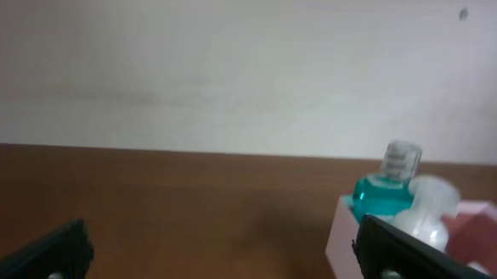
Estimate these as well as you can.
Operator: How far is the blue bottle in front of your fingers, counting only the gripper's forward direction? Give it in inches.
Robot: 6.7 inches
Operator: From the jaws, how far left or right is the blue bottle? Give it in inches.
Robot: 6.8 inches right
